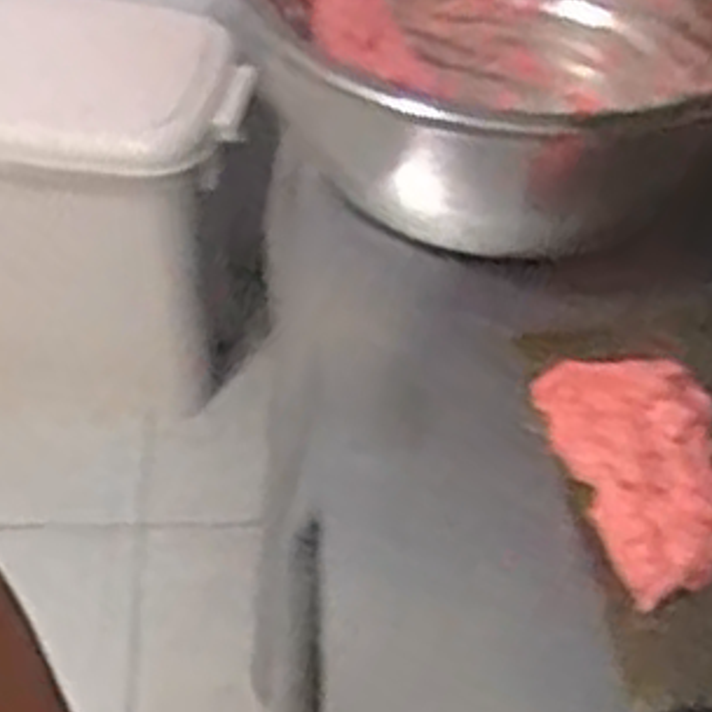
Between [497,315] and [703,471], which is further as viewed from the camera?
[497,315]

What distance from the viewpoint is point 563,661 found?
0.566 meters

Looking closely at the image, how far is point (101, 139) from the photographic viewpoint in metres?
1.432

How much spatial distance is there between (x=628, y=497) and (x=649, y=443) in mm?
27

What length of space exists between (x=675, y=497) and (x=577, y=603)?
58mm

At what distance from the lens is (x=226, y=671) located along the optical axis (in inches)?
57.34

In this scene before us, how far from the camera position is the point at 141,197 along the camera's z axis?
145.5 centimetres

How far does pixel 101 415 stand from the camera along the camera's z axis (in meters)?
1.652

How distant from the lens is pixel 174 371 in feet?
5.212

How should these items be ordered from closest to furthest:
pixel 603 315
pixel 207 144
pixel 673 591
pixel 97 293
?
pixel 673 591, pixel 603 315, pixel 207 144, pixel 97 293

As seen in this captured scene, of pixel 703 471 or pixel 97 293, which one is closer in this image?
pixel 703 471

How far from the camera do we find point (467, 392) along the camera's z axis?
66.7 cm

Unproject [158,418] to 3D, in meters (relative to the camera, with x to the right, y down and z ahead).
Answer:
(-0.220, 0.069, 1.630)

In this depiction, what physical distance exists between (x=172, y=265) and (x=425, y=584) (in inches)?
37.78

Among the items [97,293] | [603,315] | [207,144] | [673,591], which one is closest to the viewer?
[673,591]

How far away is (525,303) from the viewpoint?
0.697m

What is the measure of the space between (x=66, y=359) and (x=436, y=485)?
1.057 m

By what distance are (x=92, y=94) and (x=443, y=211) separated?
0.835 meters

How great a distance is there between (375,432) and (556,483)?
0.093 metres

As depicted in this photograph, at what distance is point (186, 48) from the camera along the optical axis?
4.518 feet

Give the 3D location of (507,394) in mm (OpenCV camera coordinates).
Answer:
(68, 17, 659)

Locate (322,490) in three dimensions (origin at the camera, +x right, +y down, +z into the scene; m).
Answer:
(-0.015, 0.060, 0.654)
